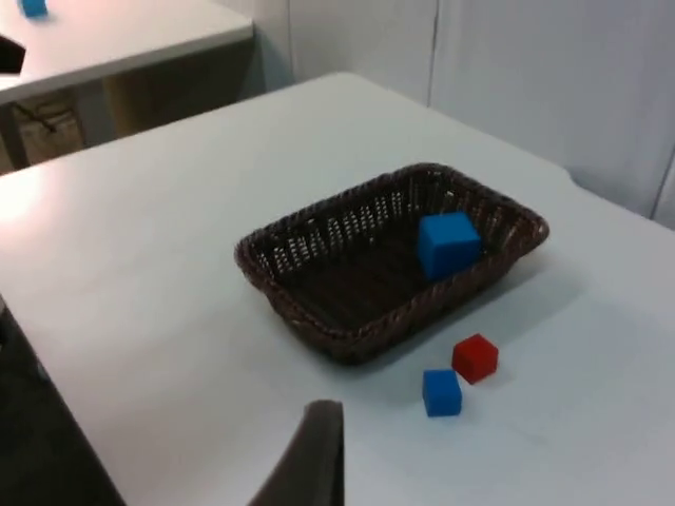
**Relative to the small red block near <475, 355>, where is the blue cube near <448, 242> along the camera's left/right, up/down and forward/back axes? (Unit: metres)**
left: 0.011 metres; up: 0.105 metres; forward: 0.071 metres

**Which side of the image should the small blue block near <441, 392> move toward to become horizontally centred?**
left

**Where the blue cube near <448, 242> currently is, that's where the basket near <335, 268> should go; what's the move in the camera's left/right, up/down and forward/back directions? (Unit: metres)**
right: 0.114 metres; up: 0.025 metres; back: 0.059 metres

